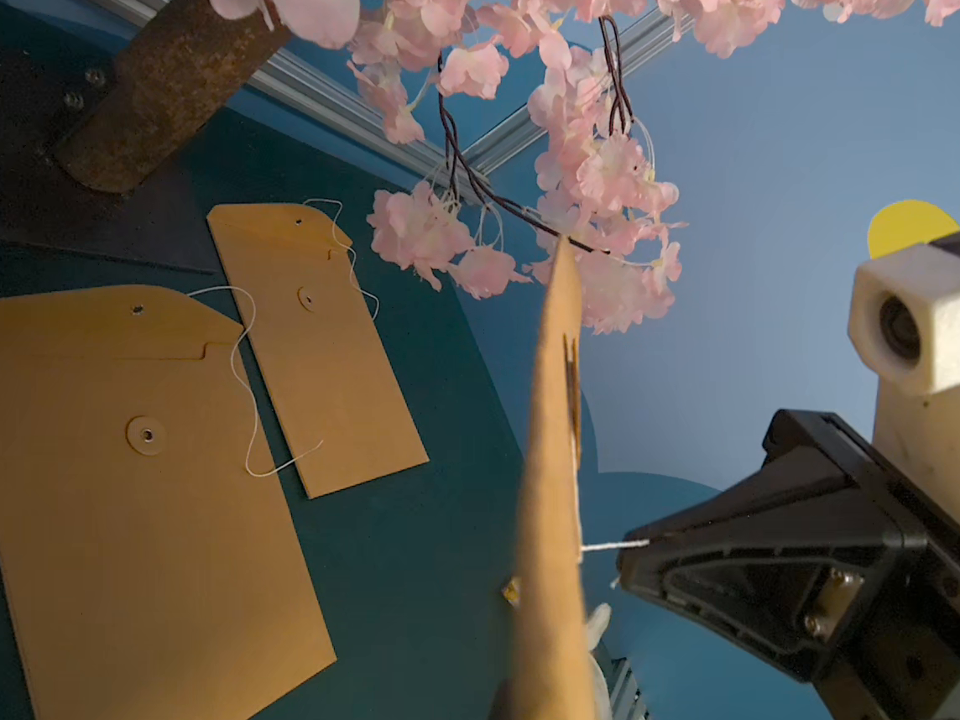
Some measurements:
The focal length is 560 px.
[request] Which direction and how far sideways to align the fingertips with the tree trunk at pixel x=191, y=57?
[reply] Close to 191 millimetres to the left.
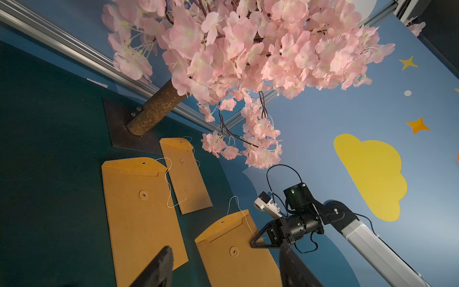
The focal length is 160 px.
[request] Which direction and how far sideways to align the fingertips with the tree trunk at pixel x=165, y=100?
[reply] Close to 145 millimetres to the left.
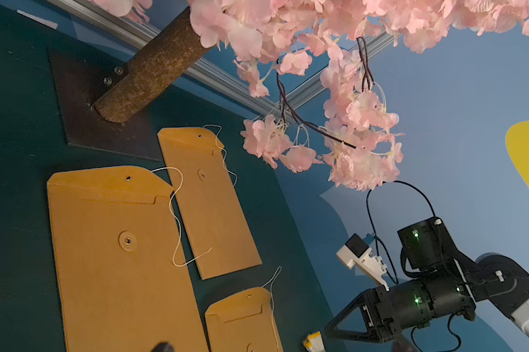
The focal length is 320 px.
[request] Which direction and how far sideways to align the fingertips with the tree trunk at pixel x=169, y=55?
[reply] Close to 136 millimetres to the left.
